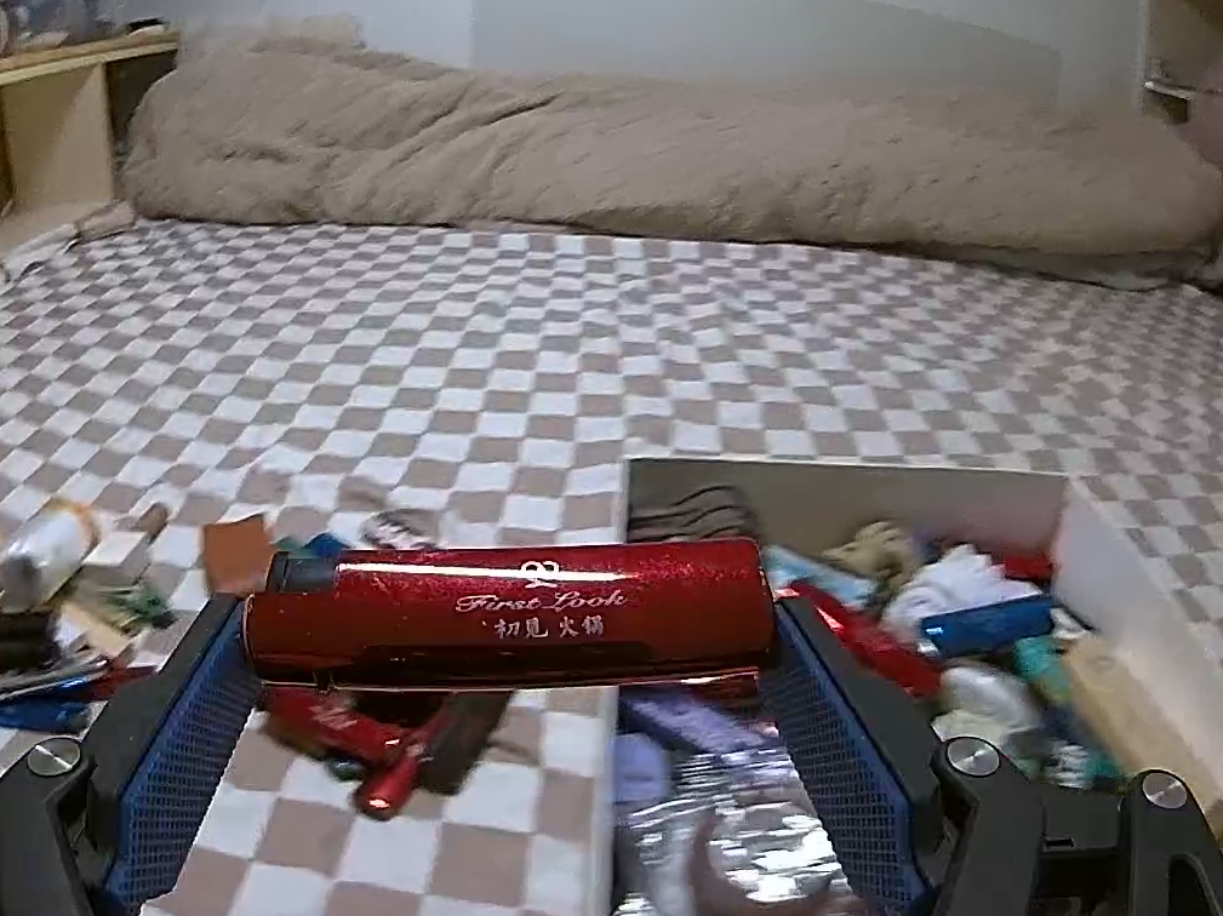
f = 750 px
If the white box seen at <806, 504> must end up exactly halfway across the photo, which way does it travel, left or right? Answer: Left
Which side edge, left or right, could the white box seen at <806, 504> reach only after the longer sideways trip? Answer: Left
